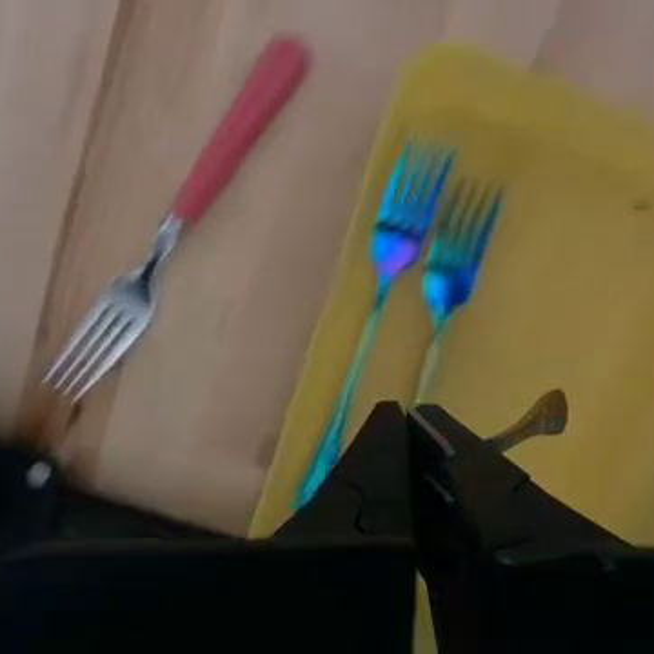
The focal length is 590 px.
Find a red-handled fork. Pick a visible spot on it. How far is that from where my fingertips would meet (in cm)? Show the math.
Where the fingertips would meet: pixel (420, 435), depth ≈ 11.0 cm
Red-handled fork: pixel (208, 173), depth ≈ 27.4 cm
Ahead = object depth − fingertip depth = 27.4 − 11.0 = 16.4 cm
Right of the fingertips ≈ -8.4 cm
Down from the fingertips ≈ -9.3 cm
Straight-line distance = √(ahead² + right² + down²) = √(16.4² + (-8.4)² + (-9.3)²) = 20.6 cm
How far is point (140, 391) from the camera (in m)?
0.30
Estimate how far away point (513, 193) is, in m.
0.29
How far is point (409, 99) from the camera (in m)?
0.28
